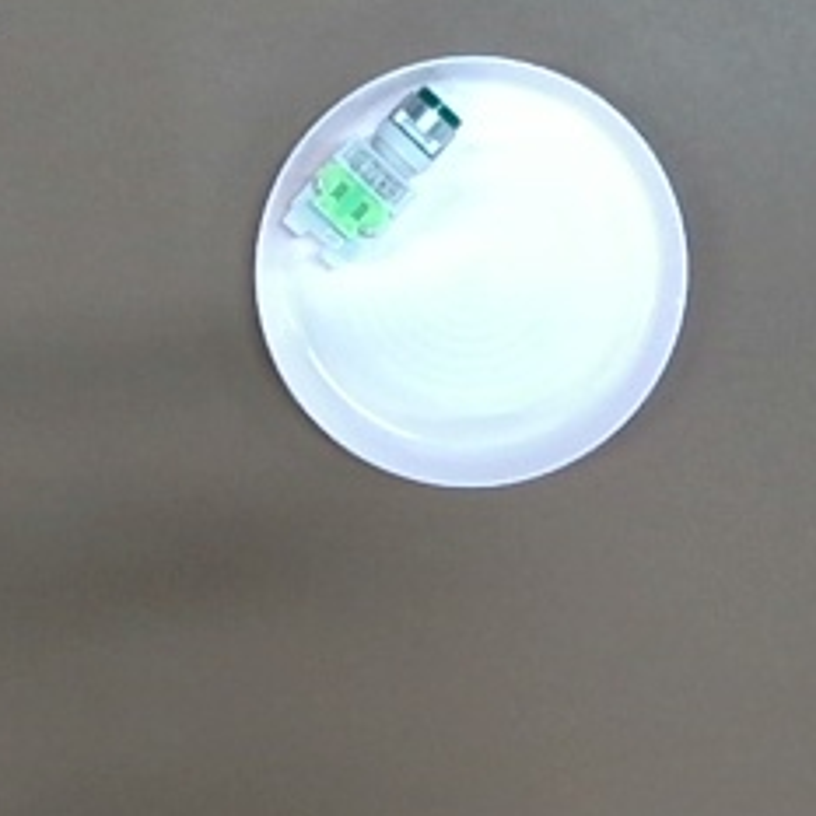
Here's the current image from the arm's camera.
[INFO] the pink dish observed depth: 59.6 cm
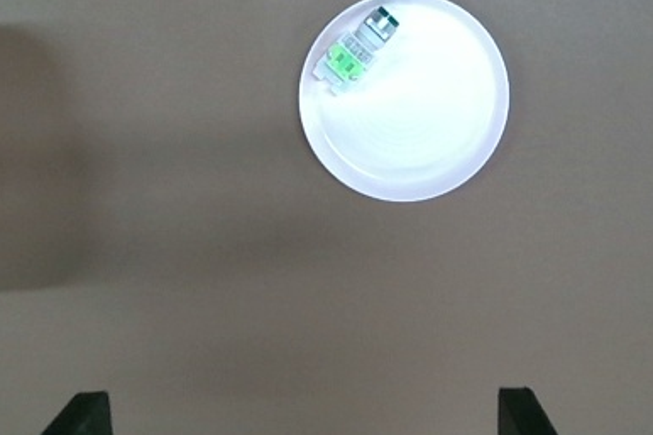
[INFO] the pink plate observed depth: 59.5 cm
